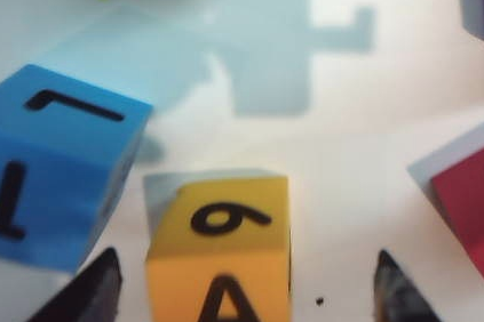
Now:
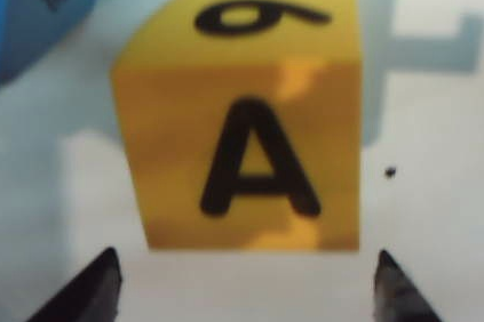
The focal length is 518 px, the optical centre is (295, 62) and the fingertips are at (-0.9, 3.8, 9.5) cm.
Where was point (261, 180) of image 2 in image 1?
[230, 320]
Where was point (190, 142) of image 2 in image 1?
[188, 301]
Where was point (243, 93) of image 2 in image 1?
[220, 271]
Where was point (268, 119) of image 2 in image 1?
[234, 286]
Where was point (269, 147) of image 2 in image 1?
[235, 301]
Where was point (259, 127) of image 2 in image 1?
[229, 289]
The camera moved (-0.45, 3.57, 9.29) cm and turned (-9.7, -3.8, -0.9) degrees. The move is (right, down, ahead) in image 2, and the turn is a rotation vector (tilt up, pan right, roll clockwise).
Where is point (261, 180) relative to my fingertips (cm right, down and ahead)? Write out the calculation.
Match in image 1: (230, 320)
Lens distortion: small
Corrected for the turn = (230, 320) rotated by (9.7, 3.8, 0.9) degrees = (265, 216)
Disparity in y = 216 - 180 = 36 px
Pixels from centre = 216 - 62 = 154 px
Depth = (focal length * move down - pixels from centre * move ahead) / disparity = (518 * 3.57 - 154 * 9.29) / 36 = (1849.26 - 1430.66) / 36 = 418.6 / 36 = 11.6 cm
Right of the camera = (x - centre x) * depth / focal length = (261 - 295) * 11.6 / 518 = -0.8 cm
Down from the camera = (y - centre y) * depth / focal length = (180 - 62) * 11.6 / 518 = 2.6 cm
Offset = (right, down, depth) - fingertips = (-0.8, 2.6, 11.6) - (-0.9, 3.8, 9.5) = (0.1, -1.2, 2.1) cm
Between the fingers? no
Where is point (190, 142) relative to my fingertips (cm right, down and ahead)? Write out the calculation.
Match in image 1: (188, 301)
Lens distortion: small
Corrected for the turn = (188, 301) rotated by (9.7, 3.8, 0.9) degrees = (226, 198)
Disparity in y = 198 - 142 = 56 px
Pixels from centre = 198 - 62 = 136 px
Depth = (focal length * move down - pixels from centre * move ahead) / disparity = (518 * 3.57 - 136 * 9.29) / 56 = (1849.26 - 1263.44) / 56 = 585.82 / 56 = 10.5 cm
Right of the camera = (x - centre x) * depth / focal length = (190 - 295) * 10.5 / 518 = -2.1 cm
Down from the camera = (y - centre y) * depth / focal length = (142 - 62) * 10.5 / 518 = 1.6 cm
Offset = (right, down, depth) - fingertips = (-2.1, 1.6, 10.5) - (-0.9, 3.8, 9.5) = (-1.2, -2.2, 1.0) cm
Between the fingers? no
